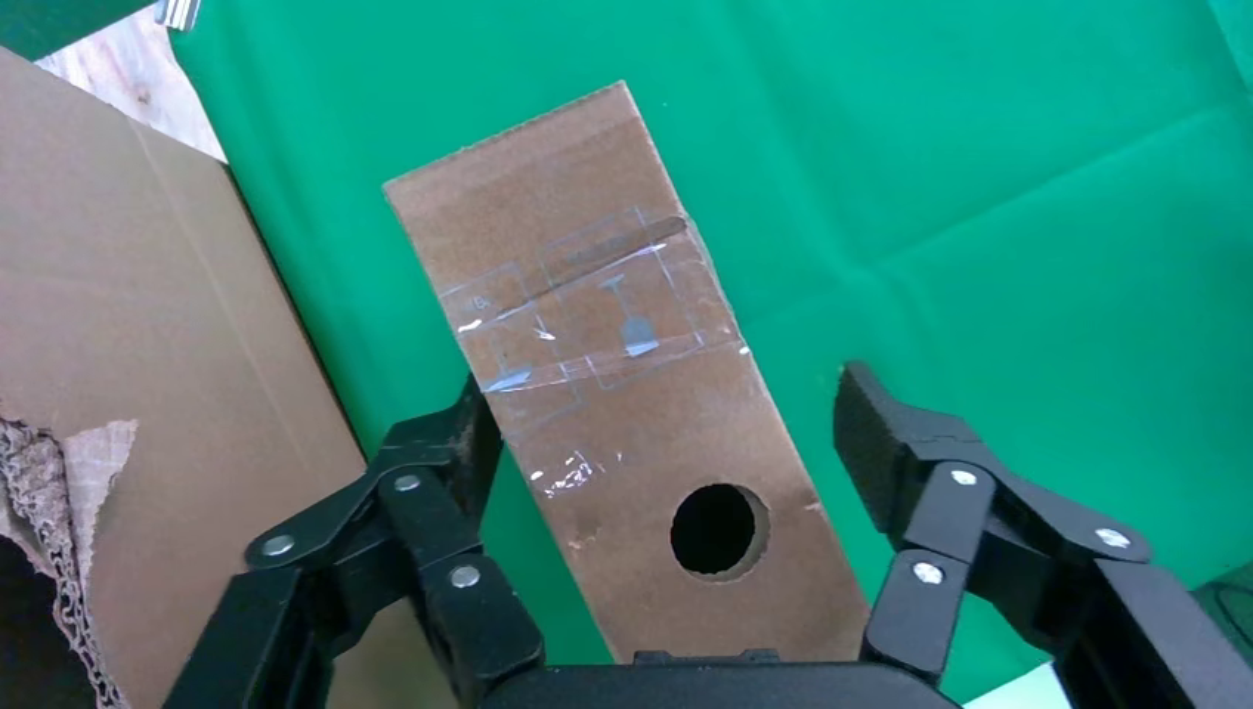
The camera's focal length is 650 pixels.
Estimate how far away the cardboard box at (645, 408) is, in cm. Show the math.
Physical size ~ 5.6 cm
Endpoints: (522, 468), (751, 357)
Apparent size = sqrt((751 - 522)**2 + (468 - 357)**2) = 254 px
Distance from the camera = focal length * physical size / apparent size = 650 * 5.6 / 254 = 14.3 cm
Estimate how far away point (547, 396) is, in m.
0.14
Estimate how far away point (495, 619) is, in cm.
8.5
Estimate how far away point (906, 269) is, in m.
0.37
